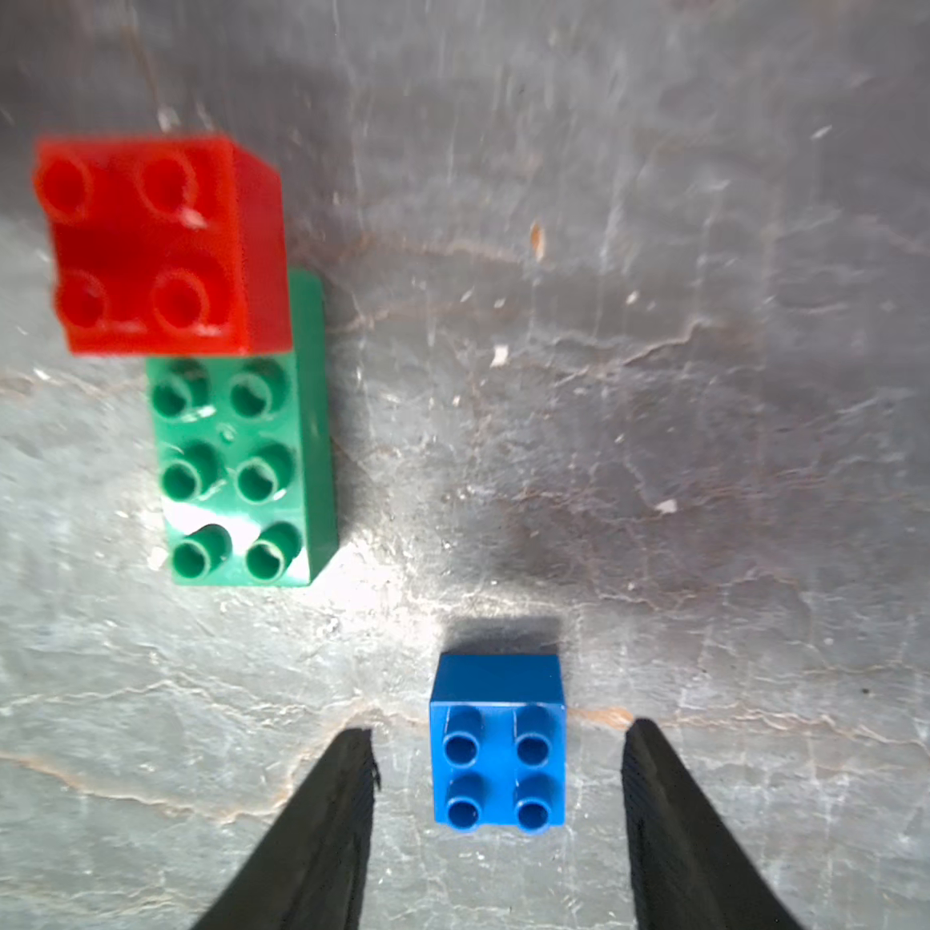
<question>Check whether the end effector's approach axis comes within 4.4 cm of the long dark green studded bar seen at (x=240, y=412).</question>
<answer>no</answer>
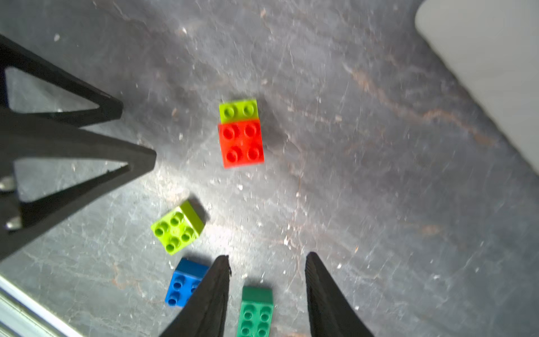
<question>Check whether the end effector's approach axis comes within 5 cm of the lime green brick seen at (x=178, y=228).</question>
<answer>no</answer>
